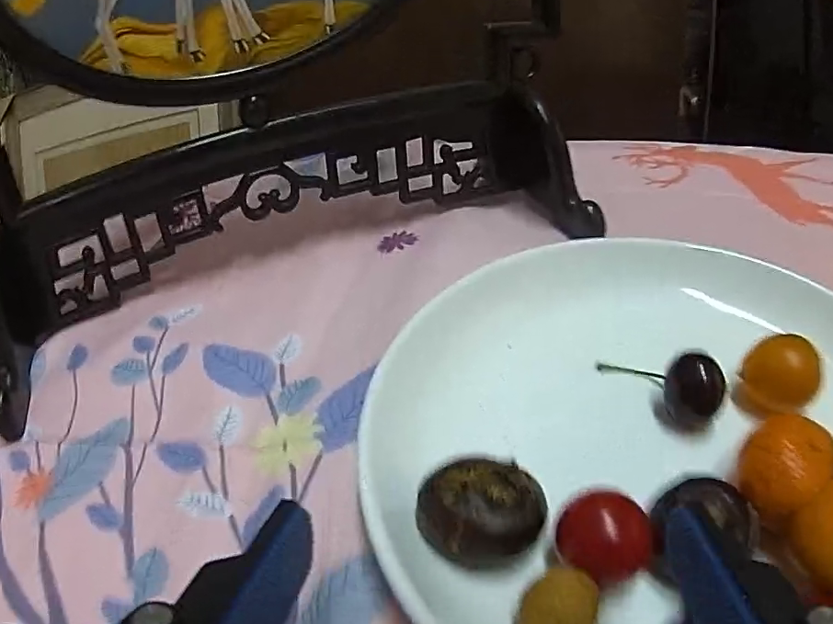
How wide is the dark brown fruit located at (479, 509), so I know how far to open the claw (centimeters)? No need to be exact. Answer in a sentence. Measured across, the dark brown fruit located at (479, 509) comes to 4 cm.
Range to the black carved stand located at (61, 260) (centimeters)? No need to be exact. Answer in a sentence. Measured from the camera, the black carved stand located at (61, 260) is 27 cm away.
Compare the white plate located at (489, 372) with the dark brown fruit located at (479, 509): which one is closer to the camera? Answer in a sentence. The nearer to the camera, of the white plate located at (489, 372) and the dark brown fruit located at (479, 509), is the dark brown fruit.
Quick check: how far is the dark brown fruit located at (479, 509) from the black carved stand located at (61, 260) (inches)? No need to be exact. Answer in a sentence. The dark brown fruit located at (479, 509) and the black carved stand located at (61, 260) are 12 in apart.
